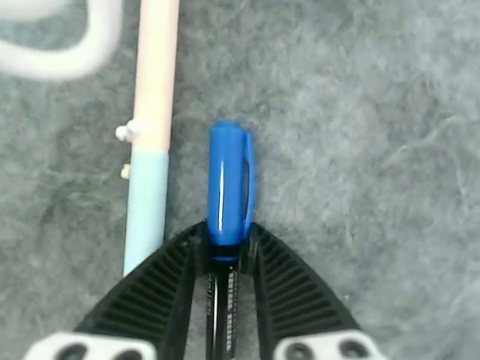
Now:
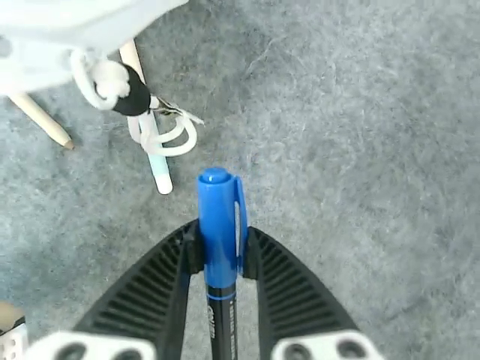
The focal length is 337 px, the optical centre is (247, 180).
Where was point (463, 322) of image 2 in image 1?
out of view
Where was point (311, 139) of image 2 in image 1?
[459, 329]
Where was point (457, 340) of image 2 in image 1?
out of view
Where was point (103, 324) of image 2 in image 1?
on the gripper
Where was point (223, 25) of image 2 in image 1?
[369, 51]
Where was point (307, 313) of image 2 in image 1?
on the gripper
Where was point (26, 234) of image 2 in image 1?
out of view
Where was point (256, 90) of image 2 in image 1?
[390, 202]
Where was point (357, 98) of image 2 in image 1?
out of view
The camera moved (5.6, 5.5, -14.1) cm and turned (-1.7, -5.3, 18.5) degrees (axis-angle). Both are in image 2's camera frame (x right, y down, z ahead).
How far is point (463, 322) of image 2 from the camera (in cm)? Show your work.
In image 1: out of view, so can't triangulate
Depth by eye ≈ 27.4 cm
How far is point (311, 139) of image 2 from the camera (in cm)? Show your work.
In image 1: (459, 329)
Lens distortion: small
Without the rotation = (459, 329) rotated by (1.7, 5.3, -18.5) degrees = (541, 243)
Shift in x = 541 - 311 = 230 px
Pixels from centre = 541 - 247 = 294 px
Depth = (focal length · move right - pixels from centre · move ahead) / shift = (337 · 5.6 - 294 · (-14.1)) / 230 = (1887.2 - (-4145.4)) / 230 = 6032.6 / 230 = 26.2 cm
